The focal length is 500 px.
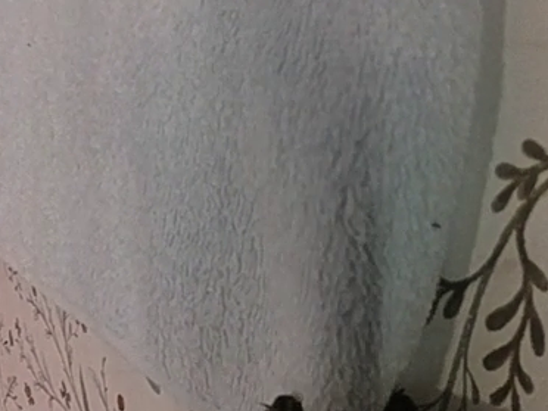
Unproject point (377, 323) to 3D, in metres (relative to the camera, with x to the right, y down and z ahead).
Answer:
(0.020, 0.023, 0.095)

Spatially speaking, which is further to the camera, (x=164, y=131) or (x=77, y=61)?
(x=77, y=61)

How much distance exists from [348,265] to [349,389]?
26 millimetres

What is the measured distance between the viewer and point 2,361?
0.333m

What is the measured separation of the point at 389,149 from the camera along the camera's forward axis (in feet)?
0.294

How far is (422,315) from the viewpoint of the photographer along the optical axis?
0.296ft

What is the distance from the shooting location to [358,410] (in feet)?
0.308

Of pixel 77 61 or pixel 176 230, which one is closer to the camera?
pixel 176 230

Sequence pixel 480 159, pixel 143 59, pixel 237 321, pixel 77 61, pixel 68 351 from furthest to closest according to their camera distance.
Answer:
pixel 68 351, pixel 77 61, pixel 143 59, pixel 237 321, pixel 480 159

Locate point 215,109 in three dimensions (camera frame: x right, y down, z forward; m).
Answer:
(-0.015, -0.024, 0.123)

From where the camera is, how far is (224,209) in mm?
123

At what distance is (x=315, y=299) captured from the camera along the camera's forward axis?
104mm

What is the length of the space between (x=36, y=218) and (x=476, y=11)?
201mm

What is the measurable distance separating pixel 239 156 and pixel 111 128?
6.4 cm

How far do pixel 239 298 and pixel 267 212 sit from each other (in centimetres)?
2.4

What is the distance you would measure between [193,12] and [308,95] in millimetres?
48

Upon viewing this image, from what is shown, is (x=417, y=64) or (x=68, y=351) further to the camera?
(x=68, y=351)

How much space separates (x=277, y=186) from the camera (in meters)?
0.110

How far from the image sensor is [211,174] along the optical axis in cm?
12.5

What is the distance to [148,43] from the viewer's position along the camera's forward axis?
5.64 inches

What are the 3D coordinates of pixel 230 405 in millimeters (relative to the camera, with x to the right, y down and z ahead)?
(-13, 55, 131)

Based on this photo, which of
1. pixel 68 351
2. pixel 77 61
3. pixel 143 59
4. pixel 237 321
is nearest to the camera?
pixel 237 321

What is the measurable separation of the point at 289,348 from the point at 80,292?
0.111 m
